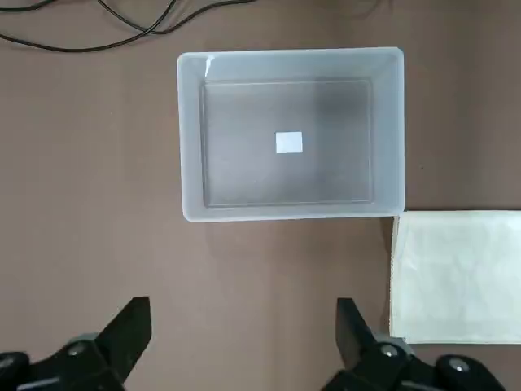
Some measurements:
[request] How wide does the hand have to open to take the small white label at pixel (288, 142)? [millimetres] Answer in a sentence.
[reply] To fit around the small white label at pixel (288, 142), the fingers should spread 47 mm.
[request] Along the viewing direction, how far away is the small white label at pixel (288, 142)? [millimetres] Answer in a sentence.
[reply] The distance between the lens and the small white label at pixel (288, 142) is 555 mm.
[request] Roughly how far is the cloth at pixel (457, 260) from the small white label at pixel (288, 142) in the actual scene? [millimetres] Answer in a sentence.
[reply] As the crow flies, the cloth at pixel (457, 260) to the small white label at pixel (288, 142) is 365 mm.
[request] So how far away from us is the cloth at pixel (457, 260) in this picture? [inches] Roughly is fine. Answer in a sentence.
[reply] The cloth at pixel (457, 260) sits 22 in from the camera.
